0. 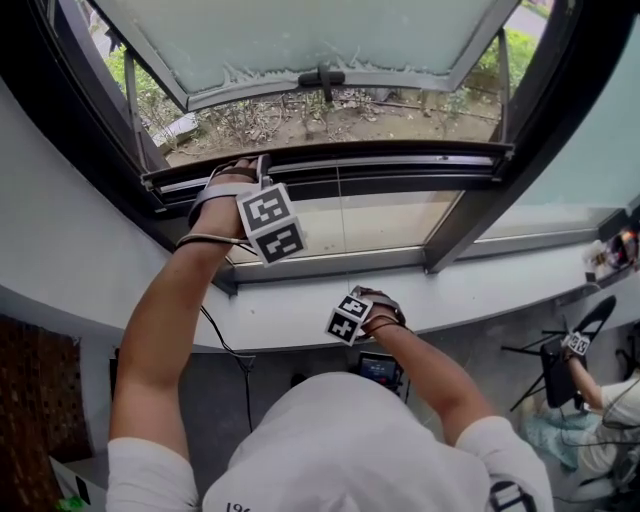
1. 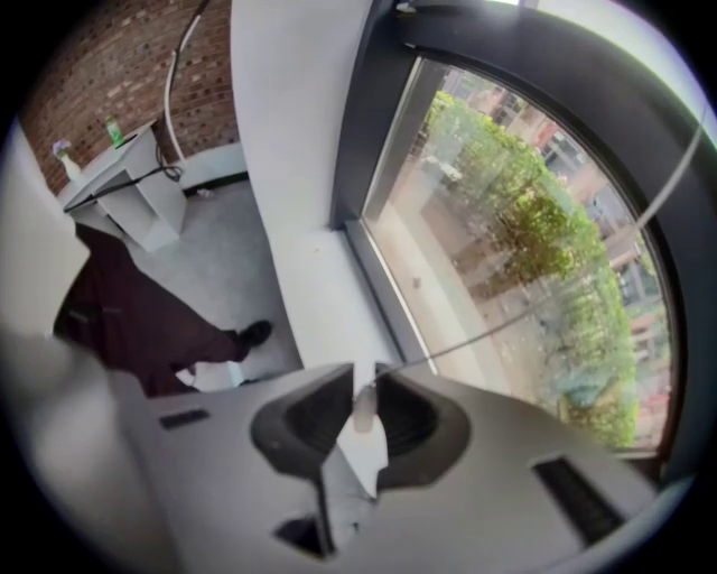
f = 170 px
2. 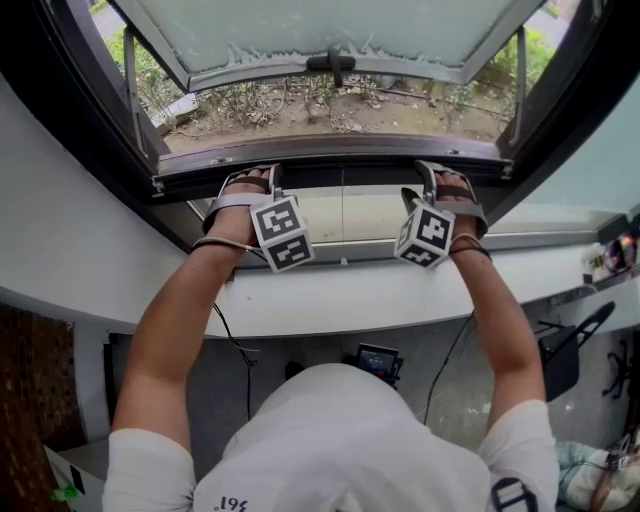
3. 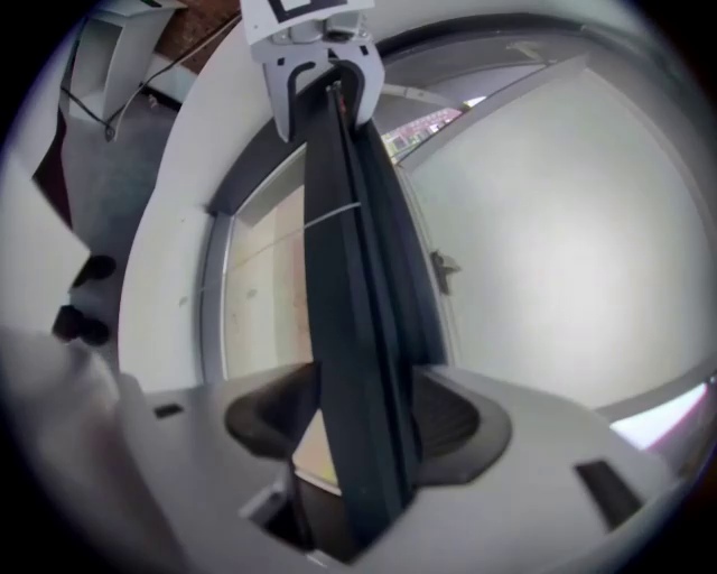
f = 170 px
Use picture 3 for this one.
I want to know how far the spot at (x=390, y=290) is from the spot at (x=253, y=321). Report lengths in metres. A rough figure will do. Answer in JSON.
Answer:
{"answer_m": 0.71}
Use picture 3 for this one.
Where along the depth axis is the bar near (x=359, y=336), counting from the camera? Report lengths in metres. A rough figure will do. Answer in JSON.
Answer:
{"answer_m": 0.11}
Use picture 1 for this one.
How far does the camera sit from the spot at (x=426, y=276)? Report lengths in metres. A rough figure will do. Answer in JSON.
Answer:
{"answer_m": 0.64}
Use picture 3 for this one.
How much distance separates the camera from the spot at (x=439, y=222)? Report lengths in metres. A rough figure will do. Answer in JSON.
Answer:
{"answer_m": 0.43}
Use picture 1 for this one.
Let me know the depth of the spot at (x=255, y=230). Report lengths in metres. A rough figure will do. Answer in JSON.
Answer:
{"answer_m": 1.03}
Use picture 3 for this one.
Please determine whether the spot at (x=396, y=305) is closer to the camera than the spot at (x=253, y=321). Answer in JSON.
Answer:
{"answer": true}
